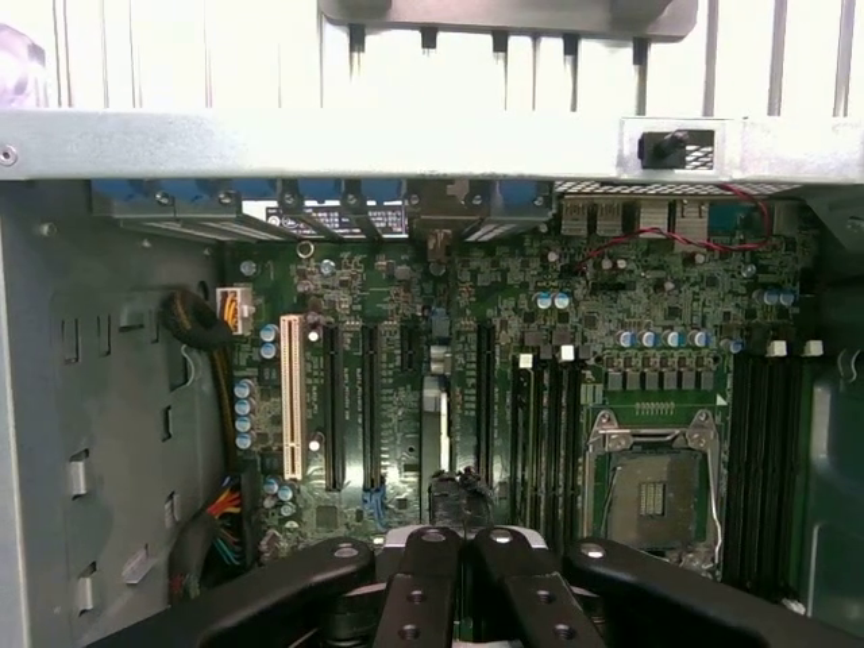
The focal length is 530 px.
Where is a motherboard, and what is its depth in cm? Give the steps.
Location: (547, 367)
Opposite edges: (234, 372), (732, 387)
Apparent size = √((732 − 234)² + (387 − 372)²) = 498 px
True size ≈ 27.4 cm
Distance = focal length × true size ÷ apparent size = 530 × 27.4 ÷ 498 = 29.2 cm
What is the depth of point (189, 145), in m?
0.129
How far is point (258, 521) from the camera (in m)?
0.283
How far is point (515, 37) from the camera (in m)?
0.294
